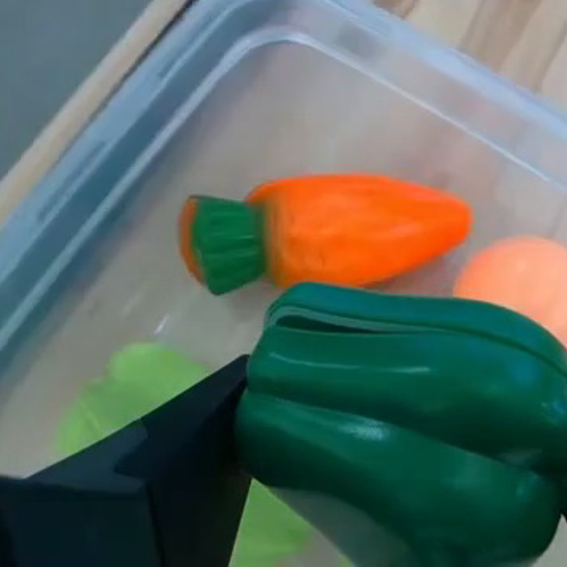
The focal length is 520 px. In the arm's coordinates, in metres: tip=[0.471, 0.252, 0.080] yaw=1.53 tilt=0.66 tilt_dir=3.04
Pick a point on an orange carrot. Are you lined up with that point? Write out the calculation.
Orange carrot: pixel (331, 234)
Where the gripper would land if lowered straight down: (390, 376)
Offset right in the picture ≈ -0.012 m
Offset up in the picture ≈ 0.046 m
Picture right, in the arm's axes = (cos(yaw), sin(yaw)) = (cos(1.53), sin(1.53)) = (0.041, 0.999)
Picture up, in the arm's axes = (-sin(yaw), cos(yaw)) = (-0.999, 0.041)
Move = offset right × picture right + offset up × picture up = -0.012 × (0.041, 0.999) + 0.046 × (-0.999, 0.041) = (-0.046, -0.010) m
New position = tip + move = (0.471, 0.252) + (-0.046, -0.010) = (0.425, 0.242) m
Length of the move = √((-0.046)² + (-0.010)²) = 0.047 m
Lined up (within 0.02 m)? 0.047 ≥ 0.02, so no
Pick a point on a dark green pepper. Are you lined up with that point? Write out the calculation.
Dark green pepper: pixel (410, 410)
Where the gripper would land if lowered straight down: (390, 376)
Offset right in the picture ≈ -0.002 m
Offset up in the picture ≈ -0.010 m
Picture right, in the arm's axes = (cos(yaw), sin(yaw)) = (cos(1.53), sin(1.53)) = (0.041, 0.999)
Picture up, in the arm's axes = (-sin(yaw), cos(yaw)) = (-0.999, 0.041)
Move = offset right × picture right + offset up × picture up = -0.002 × (0.041, 0.999) + (-0.010) × (-0.999, 0.041) = (0.010, -0.002) m
New position = tip + move = (0.471, 0.252) + (0.010, -0.002) = (0.481, 0.250) m
Length of the move = √(0.010² + (-0.002)²) = 0.010 m
Lined up (within 0.02 m)? 0.010 < 0.02, so yes
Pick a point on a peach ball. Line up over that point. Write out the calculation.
Peach ball: pixel (540, 305)
Where the gripper would land if lowered straight down: (390, 376)
Offset right in the picture ≈ 0.046 m
Offset up in the picture ≈ 0.023 m
Picture right, in the arm's axes = (cos(yaw), sin(yaw)) = (cos(1.53), sin(1.53)) = (0.041, 0.999)
Picture up, in the arm's axes = (-sin(yaw), cos(yaw)) = (-0.999, 0.041)
Move = offset right × picture right + offset up × picture up = 0.046 × (0.041, 0.999) + 0.023 × (-0.999, 0.041) = (-0.021, 0.047) m
New position = tip + move = (0.471, 0.252) + (-0.021, 0.047) = (0.450, 0.299) m
Length of the move = √((-0.021)² + 0.047²) = 0.051 m
Lined up to begin with (within 0.02 m)? 0.051 ≥ 0.02, so no
